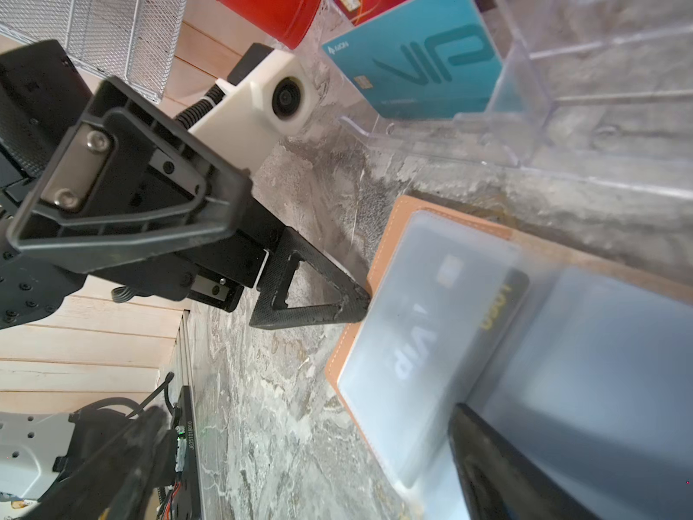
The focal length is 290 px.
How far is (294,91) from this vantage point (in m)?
0.159

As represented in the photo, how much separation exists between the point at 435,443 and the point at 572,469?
3.9 centimetres

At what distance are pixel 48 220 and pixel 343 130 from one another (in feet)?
0.616

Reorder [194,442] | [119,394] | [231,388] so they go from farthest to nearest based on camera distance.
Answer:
[119,394]
[194,442]
[231,388]

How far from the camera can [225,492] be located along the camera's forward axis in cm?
26.2

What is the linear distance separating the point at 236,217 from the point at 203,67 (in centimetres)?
58.5

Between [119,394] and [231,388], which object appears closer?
[231,388]

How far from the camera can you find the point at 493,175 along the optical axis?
12.4 centimetres

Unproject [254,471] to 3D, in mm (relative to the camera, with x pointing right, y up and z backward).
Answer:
(-75, -158, -227)

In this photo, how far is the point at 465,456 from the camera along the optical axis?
0.305ft

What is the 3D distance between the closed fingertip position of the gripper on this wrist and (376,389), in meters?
0.046

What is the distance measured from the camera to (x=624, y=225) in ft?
0.301

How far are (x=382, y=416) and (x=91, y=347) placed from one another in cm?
69.7

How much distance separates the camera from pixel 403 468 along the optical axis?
116mm

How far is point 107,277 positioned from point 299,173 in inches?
7.34

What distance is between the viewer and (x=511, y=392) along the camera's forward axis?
0.097 meters

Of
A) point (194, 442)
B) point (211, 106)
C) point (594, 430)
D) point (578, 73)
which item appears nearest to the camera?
point (594, 430)

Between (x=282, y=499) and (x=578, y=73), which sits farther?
(x=282, y=499)

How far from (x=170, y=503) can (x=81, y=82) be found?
430mm

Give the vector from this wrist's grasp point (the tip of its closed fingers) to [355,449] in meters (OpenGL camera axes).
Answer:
(0.016, -0.040, -0.056)

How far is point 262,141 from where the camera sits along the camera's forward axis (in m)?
0.162

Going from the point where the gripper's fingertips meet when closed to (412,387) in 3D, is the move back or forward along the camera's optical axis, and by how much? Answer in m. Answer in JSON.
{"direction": "forward", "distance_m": 0.024}

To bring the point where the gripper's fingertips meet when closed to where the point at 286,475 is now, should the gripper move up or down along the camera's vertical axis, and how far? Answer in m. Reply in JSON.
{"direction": "down", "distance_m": 0.086}

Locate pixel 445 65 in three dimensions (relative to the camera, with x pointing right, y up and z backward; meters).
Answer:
(0.035, 0.067, -0.111)

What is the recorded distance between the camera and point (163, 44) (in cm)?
40.2

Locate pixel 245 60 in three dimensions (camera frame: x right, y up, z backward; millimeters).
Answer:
(-59, 108, -161)
